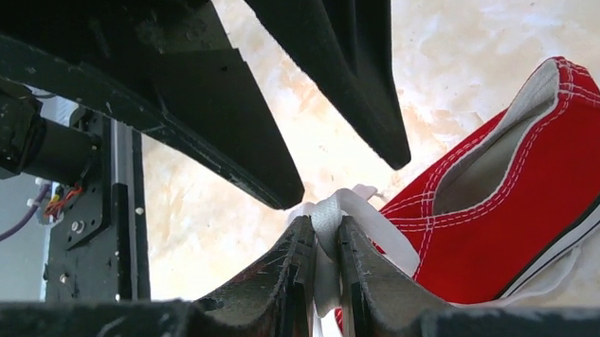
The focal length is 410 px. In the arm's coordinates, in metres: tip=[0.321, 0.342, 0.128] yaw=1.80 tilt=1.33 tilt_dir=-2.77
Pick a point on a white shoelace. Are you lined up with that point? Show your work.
White shoelace: at (345, 203)
Spot straight below the gripper: (324, 224)
Gap right in the picture ≈ 0.010 m
Gap up in the picture ≈ 0.006 m
Picture right, in the arm's axes = (cos(yaw), sin(yaw)) = (cos(1.80), sin(1.80)) = (-0.227, 0.974)
Picture up, in the arm's axes = (-sin(yaw), cos(yaw)) = (-0.974, -0.227)
Move = gap right * picture right + gap up * picture up = 0.010 * (-0.227, 0.974) + 0.006 * (-0.974, -0.227) = (-0.008, 0.008) m
New position = tip + move = (0.321, 0.342) + (-0.008, 0.008) = (0.313, 0.350) m
Distance to move = sqrt((-0.008)^2 + 0.008^2) = 0.011 m
Lined up (within 0.02 m)? 0.011 < 0.02, so yes
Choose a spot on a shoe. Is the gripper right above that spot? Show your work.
Shoe: at (515, 196)
Spot straight below the gripper: (324, 224)
Gap right in the picture ≈ 0.060 m
Gap up in the picture ≈ 0.017 m
Picture right, in the arm's axes = (cos(yaw), sin(yaw)) = (cos(1.80), sin(1.80)) = (-0.227, 0.974)
Picture up, in the arm's axes = (-sin(yaw), cos(yaw)) = (-0.974, -0.227)
Move = gap right * picture right + gap up * picture up = 0.060 * (-0.227, 0.974) + 0.017 * (-0.974, -0.227) = (-0.030, 0.055) m
New position = tip + move = (0.321, 0.342) + (-0.030, 0.055) = (0.291, 0.397) m
Distance to move = sqrt((-0.030)^2 + 0.055^2) = 0.063 m
Lined up (within 0.02 m)? 0.063 >= 0.02, so no
